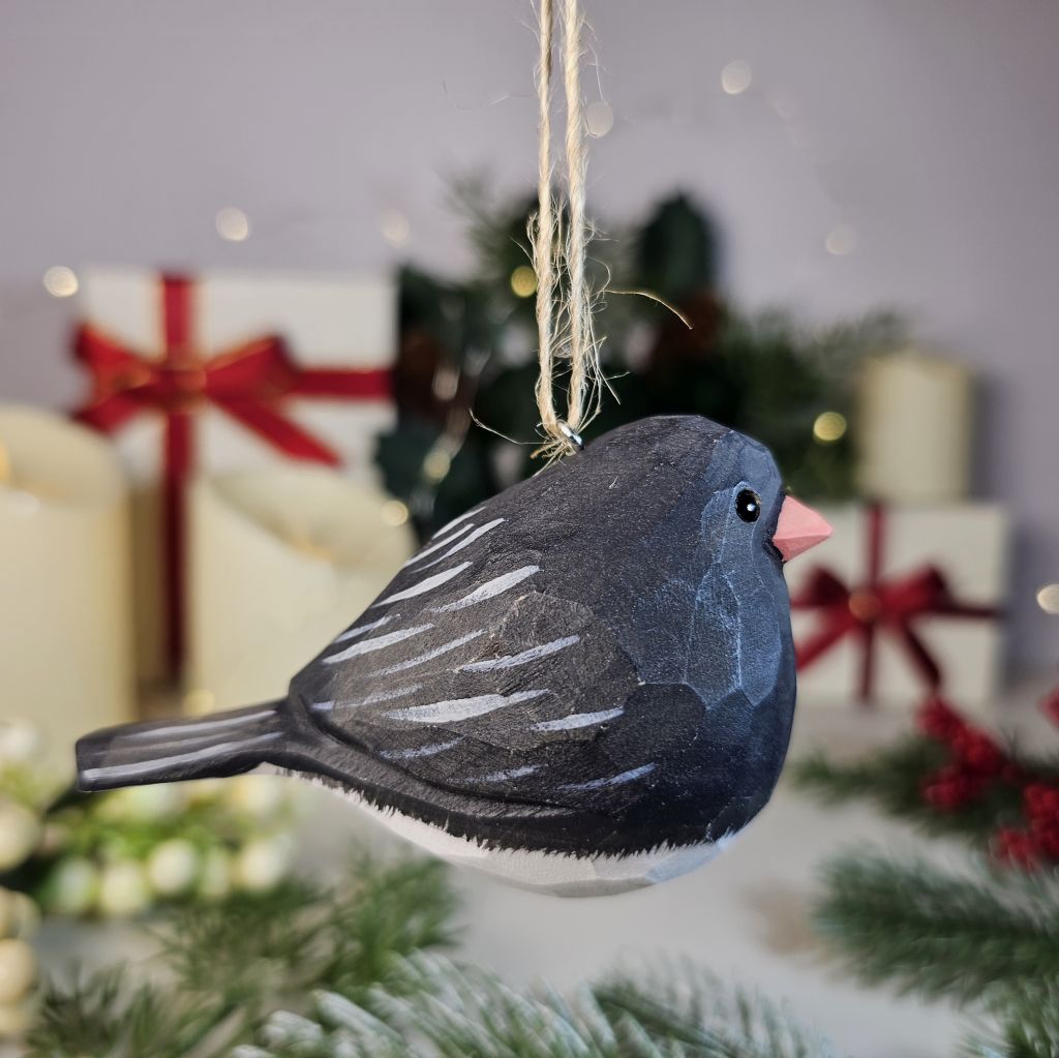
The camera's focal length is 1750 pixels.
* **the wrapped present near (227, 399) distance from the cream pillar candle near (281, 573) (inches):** 4.0
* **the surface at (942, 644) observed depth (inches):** 27.9
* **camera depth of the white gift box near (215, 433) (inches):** 26.8
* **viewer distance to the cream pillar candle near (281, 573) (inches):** 23.9
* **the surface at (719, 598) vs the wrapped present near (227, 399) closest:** surface at (719, 598)
